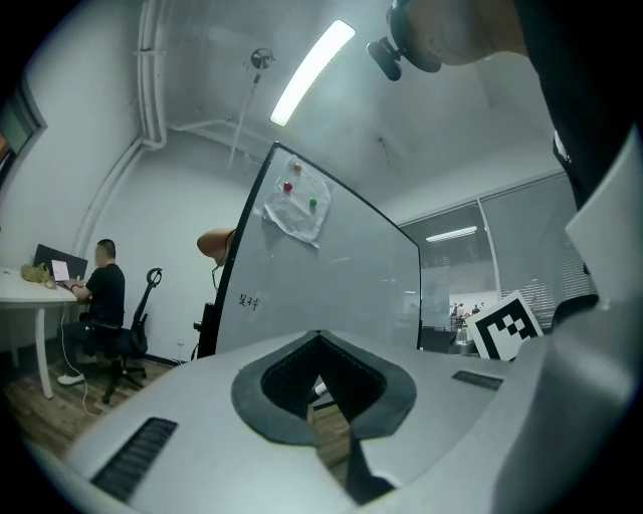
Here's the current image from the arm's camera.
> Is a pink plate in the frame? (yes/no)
no
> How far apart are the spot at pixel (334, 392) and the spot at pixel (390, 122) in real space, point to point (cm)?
approximately 272.5 cm
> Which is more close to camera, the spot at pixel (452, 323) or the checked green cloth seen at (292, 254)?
There isn't a checked green cloth in this view.
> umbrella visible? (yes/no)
no
